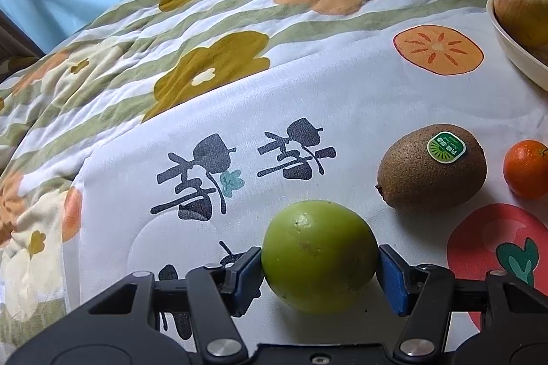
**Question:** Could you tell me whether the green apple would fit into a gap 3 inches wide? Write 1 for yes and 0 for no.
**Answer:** 1

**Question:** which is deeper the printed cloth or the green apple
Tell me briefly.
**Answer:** I'd go with the printed cloth.

